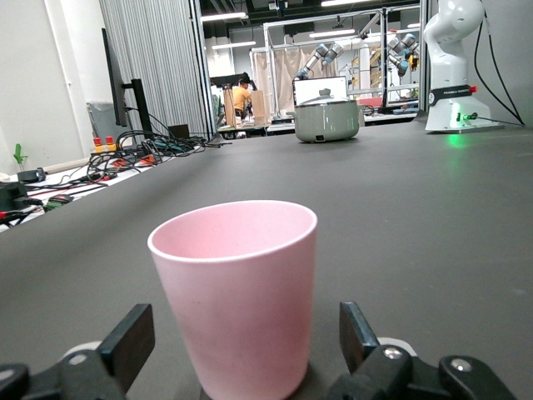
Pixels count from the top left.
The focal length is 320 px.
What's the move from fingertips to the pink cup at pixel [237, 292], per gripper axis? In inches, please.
0.0 inches left, 1.3 inches up, 1.7 inches back
